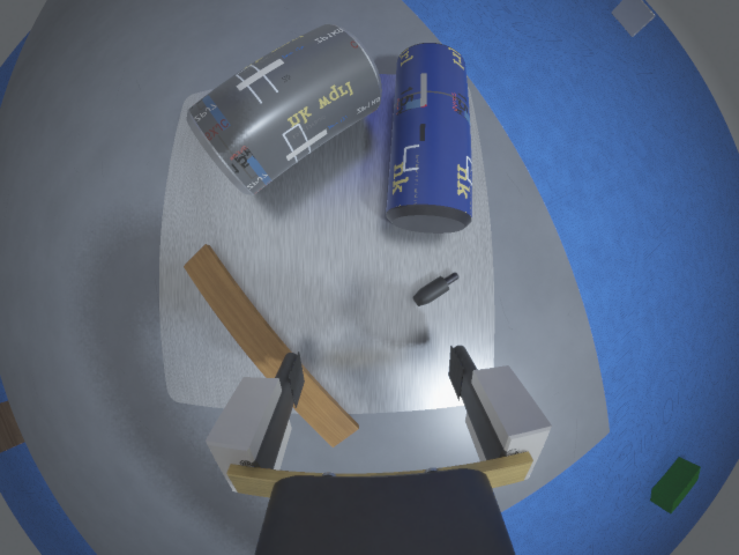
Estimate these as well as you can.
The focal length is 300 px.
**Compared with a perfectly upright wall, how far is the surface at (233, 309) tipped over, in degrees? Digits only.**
90

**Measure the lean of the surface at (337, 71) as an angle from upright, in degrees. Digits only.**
55

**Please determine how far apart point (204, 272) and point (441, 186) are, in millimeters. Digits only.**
166

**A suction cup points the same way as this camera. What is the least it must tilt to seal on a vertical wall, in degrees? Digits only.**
86

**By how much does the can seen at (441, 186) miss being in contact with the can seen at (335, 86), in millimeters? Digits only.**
10

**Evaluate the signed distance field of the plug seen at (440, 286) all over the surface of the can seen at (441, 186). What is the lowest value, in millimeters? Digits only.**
27

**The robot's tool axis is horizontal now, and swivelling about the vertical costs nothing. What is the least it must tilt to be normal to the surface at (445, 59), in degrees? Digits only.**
82

